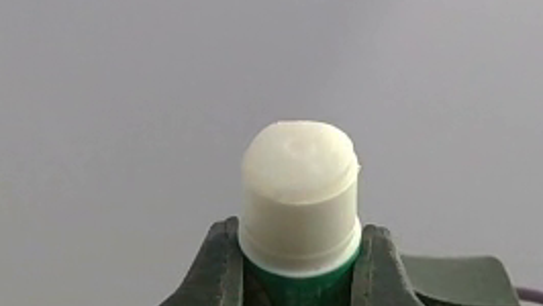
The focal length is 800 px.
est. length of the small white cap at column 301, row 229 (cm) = 2.3
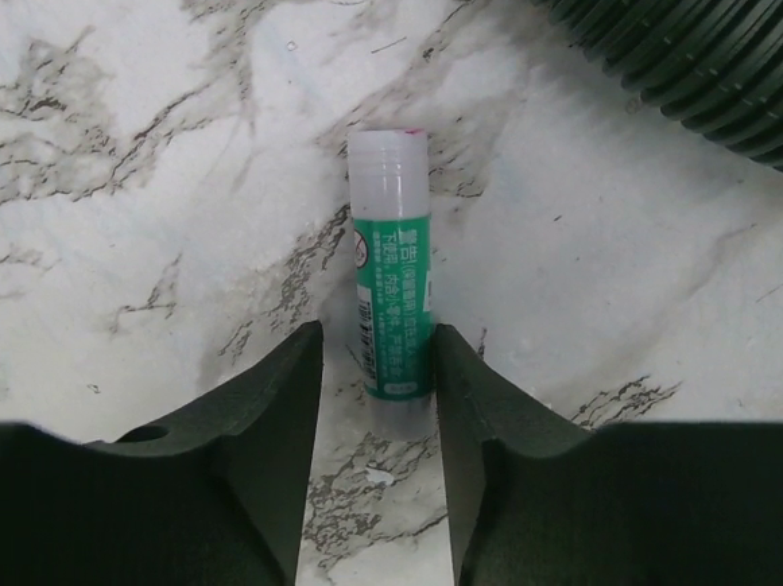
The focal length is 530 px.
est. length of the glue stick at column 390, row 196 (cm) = 8.2
